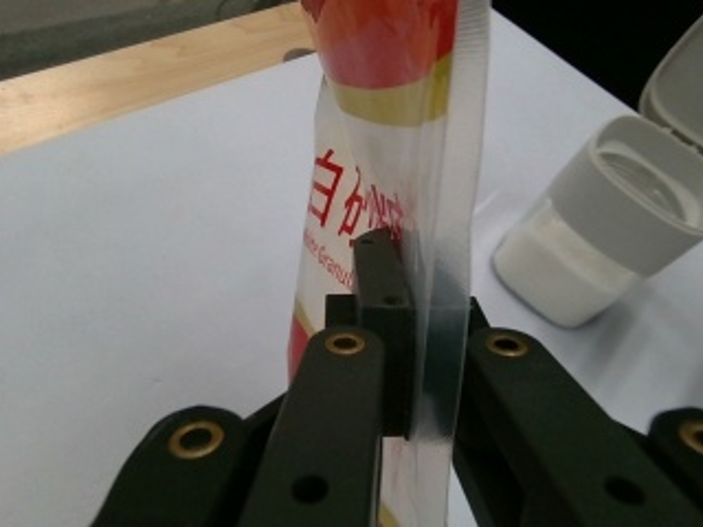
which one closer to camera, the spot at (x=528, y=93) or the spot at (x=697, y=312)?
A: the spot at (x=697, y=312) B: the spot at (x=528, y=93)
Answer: A
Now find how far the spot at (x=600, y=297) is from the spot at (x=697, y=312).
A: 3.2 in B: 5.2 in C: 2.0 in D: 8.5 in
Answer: B
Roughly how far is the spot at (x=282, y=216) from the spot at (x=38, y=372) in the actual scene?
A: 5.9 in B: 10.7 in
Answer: A
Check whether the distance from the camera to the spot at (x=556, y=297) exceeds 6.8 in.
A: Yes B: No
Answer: A
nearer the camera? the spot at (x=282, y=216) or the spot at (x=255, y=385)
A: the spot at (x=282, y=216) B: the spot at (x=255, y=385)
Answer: B
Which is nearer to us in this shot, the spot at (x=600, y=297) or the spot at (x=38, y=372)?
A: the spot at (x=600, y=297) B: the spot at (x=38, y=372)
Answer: B
